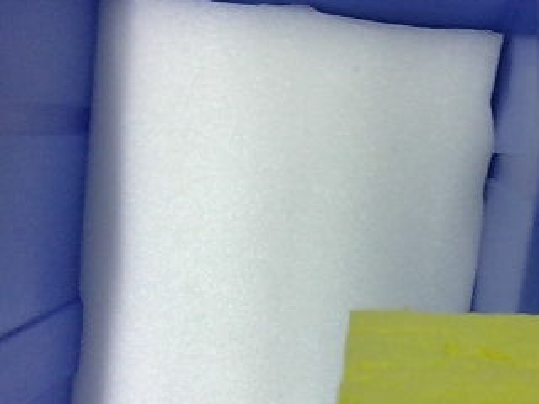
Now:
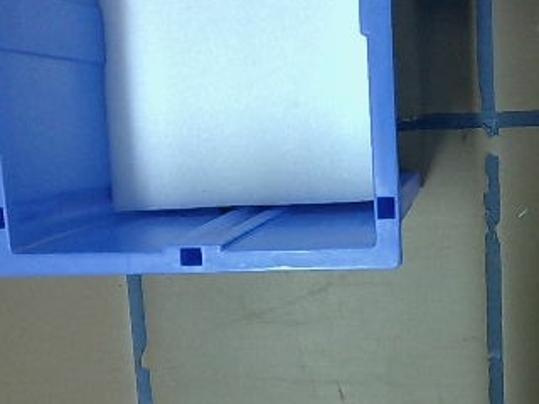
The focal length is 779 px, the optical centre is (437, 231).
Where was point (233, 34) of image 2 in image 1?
[258, 357]
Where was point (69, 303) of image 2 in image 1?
out of view
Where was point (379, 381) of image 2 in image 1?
out of view
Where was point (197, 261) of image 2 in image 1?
out of view
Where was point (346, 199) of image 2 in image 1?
out of view
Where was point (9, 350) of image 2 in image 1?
out of view
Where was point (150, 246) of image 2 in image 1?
out of view
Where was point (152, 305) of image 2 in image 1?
out of view
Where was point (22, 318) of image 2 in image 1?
out of view
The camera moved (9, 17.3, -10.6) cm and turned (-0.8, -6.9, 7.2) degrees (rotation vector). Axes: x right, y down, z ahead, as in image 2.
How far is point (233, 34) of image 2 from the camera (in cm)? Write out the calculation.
Match in image 1: (258, 357)
Lens distortion: small
Corrected for the turn = (258, 357) rotated by (0.8, 6.9, -7.2) degrees = (371, 359)
Parallax in y = 359 - 34 = 325 px
Pixels from centre = 359 - 231 = 128 px
Depth = (focal length × move down - pixels from centre × move ahead) / parallax = (779 × 17.3 - 128 × (-10.6)) / 325 = (13476.7 - (-1356.8)) / 325 = 14833.5 / 325 = 45.6 cm
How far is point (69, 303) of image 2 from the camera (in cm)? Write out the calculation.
Match in image 1: out of view, so can't triangulate
Estimated depth ≈ 52.5 cm
